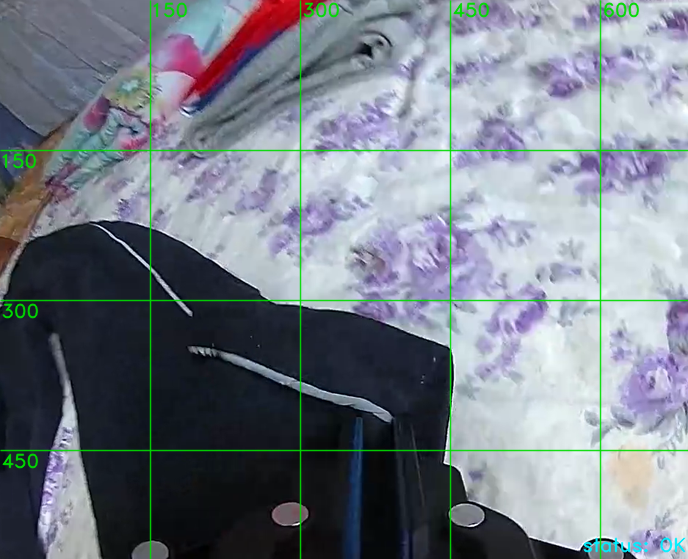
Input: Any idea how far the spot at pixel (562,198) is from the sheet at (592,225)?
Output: roughly 2.2 cm
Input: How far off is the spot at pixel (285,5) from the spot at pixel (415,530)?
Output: Somewhere around 40.6 cm.
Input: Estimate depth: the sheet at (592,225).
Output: It's roughly 15.0 cm from the lens.
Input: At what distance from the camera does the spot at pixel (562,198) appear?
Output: The camera is 16.7 cm from the spot at pixel (562,198).
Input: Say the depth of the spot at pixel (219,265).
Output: I'd estimate 26.8 cm.
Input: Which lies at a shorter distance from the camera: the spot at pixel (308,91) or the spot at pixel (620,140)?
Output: Going with the spot at pixel (620,140).
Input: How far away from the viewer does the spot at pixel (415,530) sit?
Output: Estimated at 7.1 cm.
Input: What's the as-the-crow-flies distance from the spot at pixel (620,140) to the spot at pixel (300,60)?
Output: Roughly 29.1 cm.
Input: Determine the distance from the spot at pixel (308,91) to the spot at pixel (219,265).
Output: I get 20.4 cm.
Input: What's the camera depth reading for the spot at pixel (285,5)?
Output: I'd say 34.7 cm.
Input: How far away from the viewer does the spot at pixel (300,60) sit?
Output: I'd say 37.1 cm.
